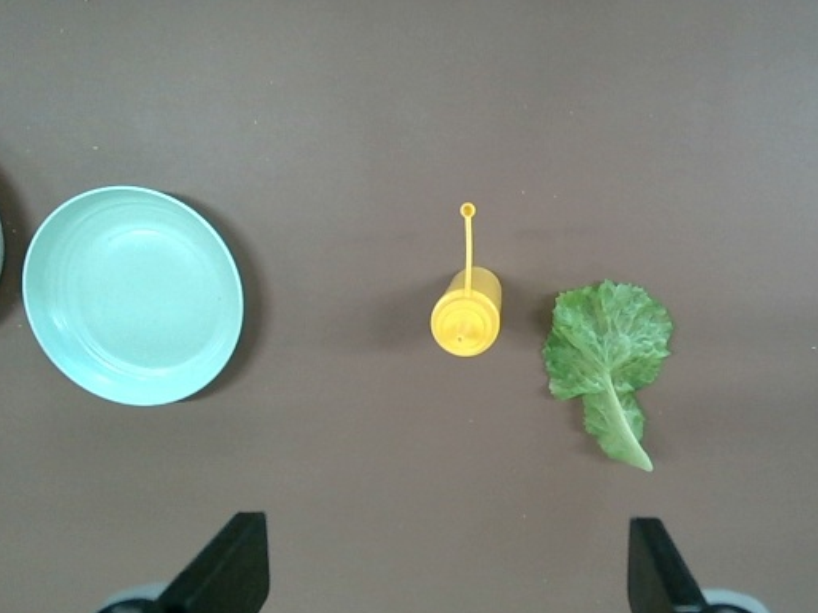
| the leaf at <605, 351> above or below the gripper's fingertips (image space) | above |
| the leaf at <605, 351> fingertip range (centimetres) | 40.1 |
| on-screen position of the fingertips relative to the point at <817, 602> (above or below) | above |
